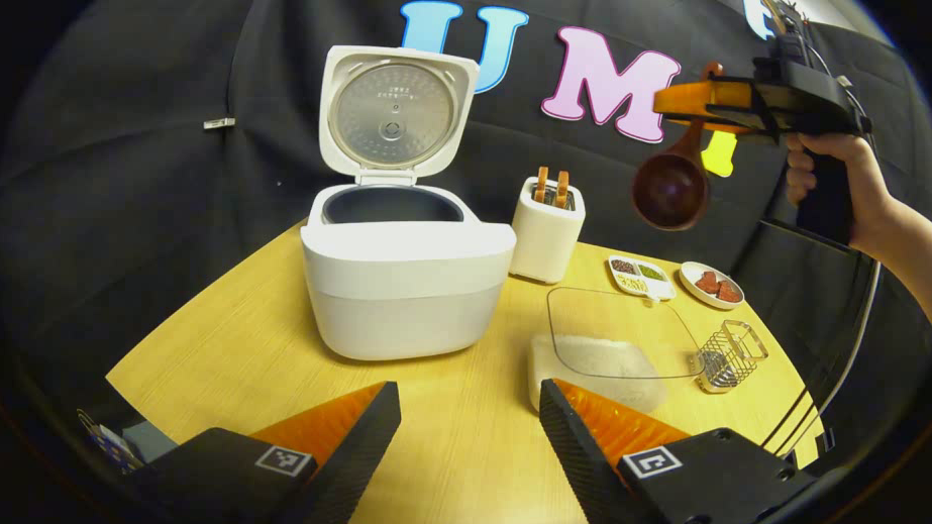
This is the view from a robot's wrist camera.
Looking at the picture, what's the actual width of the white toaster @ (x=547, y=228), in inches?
4.7in

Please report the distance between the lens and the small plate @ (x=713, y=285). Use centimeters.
63.7cm

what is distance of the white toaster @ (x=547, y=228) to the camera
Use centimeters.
53.2cm

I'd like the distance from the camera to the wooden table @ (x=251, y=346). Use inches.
12.9in

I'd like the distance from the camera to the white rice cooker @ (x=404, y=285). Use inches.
11.4in

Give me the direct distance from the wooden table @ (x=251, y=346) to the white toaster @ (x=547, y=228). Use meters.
0.493m

